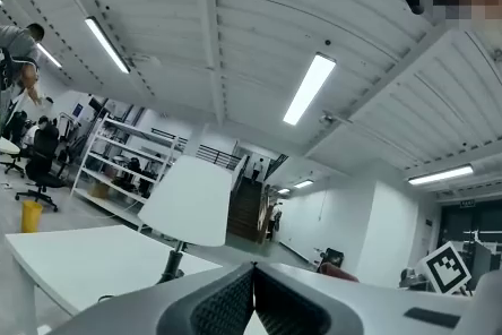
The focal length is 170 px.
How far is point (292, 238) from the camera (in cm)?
523.3
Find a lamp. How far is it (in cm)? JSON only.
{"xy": [188, 206], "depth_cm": 33.2}
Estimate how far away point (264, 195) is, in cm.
522.9
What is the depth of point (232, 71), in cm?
225.2
